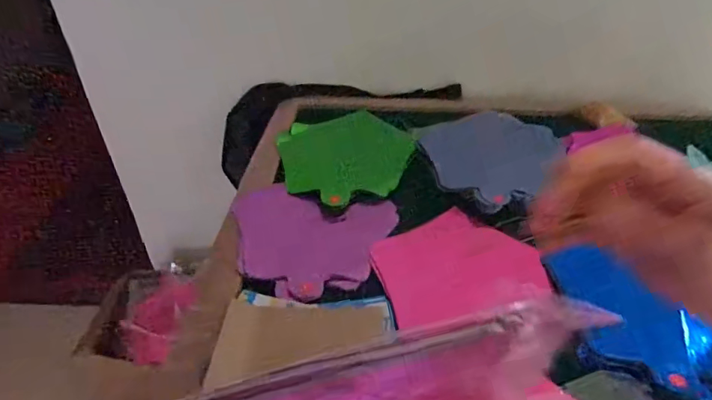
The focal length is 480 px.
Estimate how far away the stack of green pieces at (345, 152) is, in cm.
81.6
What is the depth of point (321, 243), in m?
0.662
